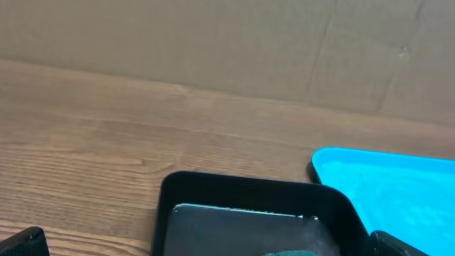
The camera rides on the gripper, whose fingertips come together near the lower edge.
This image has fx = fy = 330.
### Say whether the blue plate seen at (446, 204) is less than 80 cm from the pincer tips.
1) No
2) Yes
2) Yes

